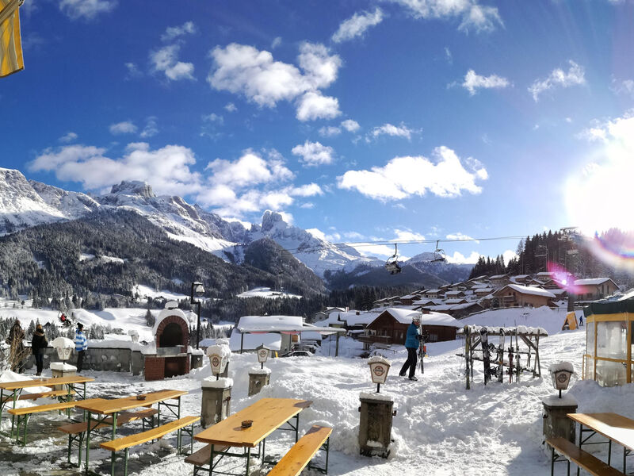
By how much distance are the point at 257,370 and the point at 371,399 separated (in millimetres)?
5298

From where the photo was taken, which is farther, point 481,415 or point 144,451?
point 481,415

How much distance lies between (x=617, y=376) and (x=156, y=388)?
1307cm

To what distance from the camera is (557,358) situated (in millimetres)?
16172

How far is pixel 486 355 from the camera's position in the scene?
12453 millimetres

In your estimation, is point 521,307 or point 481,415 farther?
point 521,307

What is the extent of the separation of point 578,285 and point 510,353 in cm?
5783

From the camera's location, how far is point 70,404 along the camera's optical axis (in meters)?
7.33

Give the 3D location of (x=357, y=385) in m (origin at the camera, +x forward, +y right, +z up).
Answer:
(13.00, 1.19, -4.29)

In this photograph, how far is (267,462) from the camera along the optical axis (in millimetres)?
7059

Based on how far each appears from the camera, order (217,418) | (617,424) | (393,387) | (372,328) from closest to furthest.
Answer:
(617,424) → (217,418) → (393,387) → (372,328)

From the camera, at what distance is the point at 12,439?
753 centimetres

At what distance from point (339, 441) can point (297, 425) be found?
107 cm

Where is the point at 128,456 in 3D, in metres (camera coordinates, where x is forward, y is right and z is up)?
(7.04, -2.97, -3.45)

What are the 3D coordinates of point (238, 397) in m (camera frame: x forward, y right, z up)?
(12.46, -2.18, -4.47)

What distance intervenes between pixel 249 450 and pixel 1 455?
13.9ft

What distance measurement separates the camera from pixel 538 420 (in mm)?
8828

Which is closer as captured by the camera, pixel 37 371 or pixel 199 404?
pixel 199 404

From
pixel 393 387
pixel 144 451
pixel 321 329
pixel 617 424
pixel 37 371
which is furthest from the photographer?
pixel 321 329

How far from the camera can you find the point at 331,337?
7094 cm

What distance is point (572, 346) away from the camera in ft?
66.8

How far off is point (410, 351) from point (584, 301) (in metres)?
46.7

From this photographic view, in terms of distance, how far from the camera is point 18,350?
1408 centimetres
